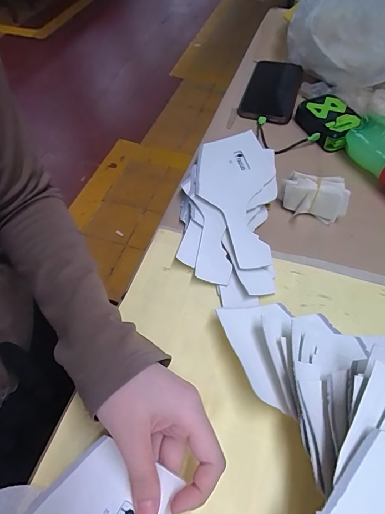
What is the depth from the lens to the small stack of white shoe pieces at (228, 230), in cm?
39.7
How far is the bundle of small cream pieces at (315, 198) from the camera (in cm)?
40.4
